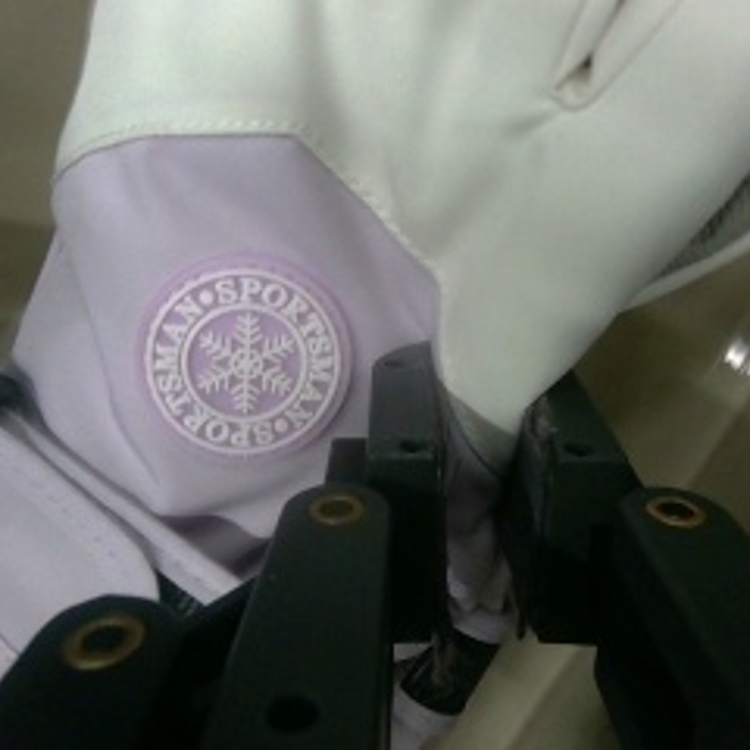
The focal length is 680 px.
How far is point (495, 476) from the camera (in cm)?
9.3
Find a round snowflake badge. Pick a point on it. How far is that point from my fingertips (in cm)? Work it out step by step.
Where the fingertips would meet: pixel (452, 414), depth ≈ 11.2 cm
Round snowflake badge: pixel (245, 360), depth ≈ 8.1 cm
Forward = object depth - fingertip depth = 8.1 - 11.2 = -3.1 cm
Right of the fingertips ≈ -2.7 cm
Down from the fingertips ≈ -0.8 cm
Straight-line distance = √(forward² + right² + down²) = √((-3.1)² + (-2.7)² + (-0.8)²) = 4.2 cm
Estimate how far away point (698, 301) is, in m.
0.155
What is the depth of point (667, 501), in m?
0.072
